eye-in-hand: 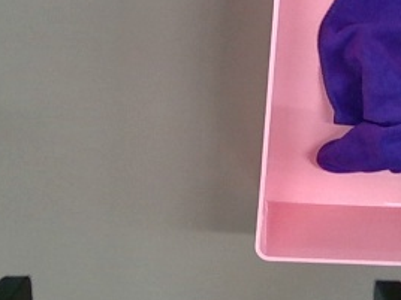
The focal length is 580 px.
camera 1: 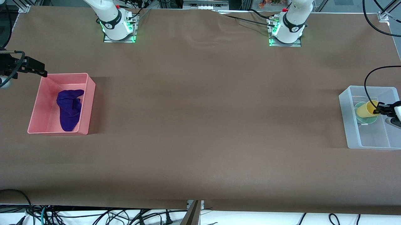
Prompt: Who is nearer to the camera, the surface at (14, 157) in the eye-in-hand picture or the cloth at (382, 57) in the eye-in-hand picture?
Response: The cloth at (382, 57) in the eye-in-hand picture

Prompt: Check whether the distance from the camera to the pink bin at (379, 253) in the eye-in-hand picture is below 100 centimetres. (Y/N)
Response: Y

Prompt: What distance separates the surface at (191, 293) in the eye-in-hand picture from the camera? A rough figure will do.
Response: 69 centimetres

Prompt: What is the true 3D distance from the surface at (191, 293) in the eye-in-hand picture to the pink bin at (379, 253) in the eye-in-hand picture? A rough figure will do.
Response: 23 centimetres

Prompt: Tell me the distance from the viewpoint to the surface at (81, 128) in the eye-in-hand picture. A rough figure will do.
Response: 62 centimetres

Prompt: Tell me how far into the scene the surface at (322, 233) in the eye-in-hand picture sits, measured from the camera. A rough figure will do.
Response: 59 centimetres

